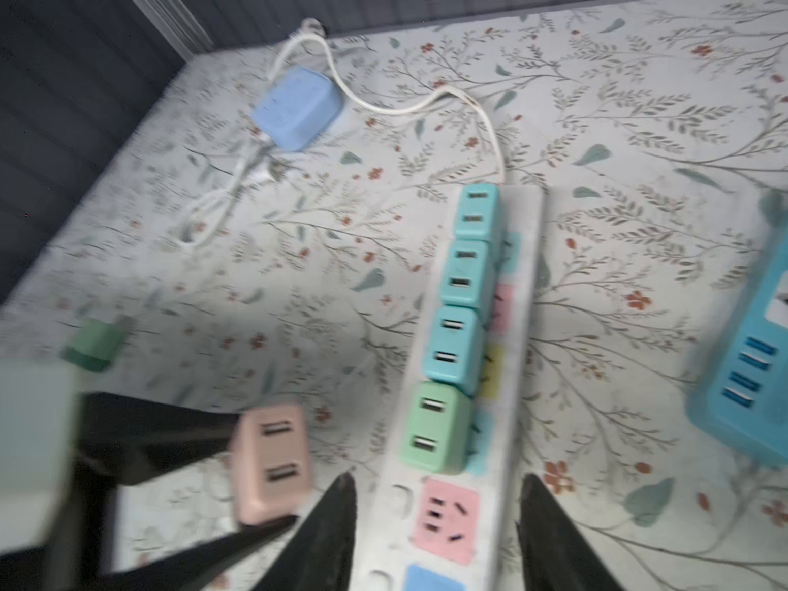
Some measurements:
<question>How far left or right should I steer the arm to line up with the green plug seen at column 91, row 348? Round it. Say it as you would aloud.</question>
<answer>left thirty-five centimetres</answer>
<question>If I want the fingers aimed exactly at the light blue socket hub seen at column 294, row 111, how do I shift them without going forward? Round it. Say it as you would aloud.</question>
<answer>left seventeen centimetres and up nine centimetres</answer>
<question>I need to point straight at the white power strip seen at column 386, row 553. How much left/right, how much up/down? Round it. Say it as you would aloud.</question>
<answer>left three centimetres and down thirteen centimetres</answer>
<question>Please find the distance between the pink plug seen at column 271, row 449 and the gripper's fingertips. Round it. Say it as you would aloud.</question>
<answer>nine centimetres</answer>
<question>How far ahead of the fingertips, along the approach axis, is the green plug seen at column 91, row 348? Round it. Say it as you would aloud.</question>
<answer>twenty-three centimetres</answer>
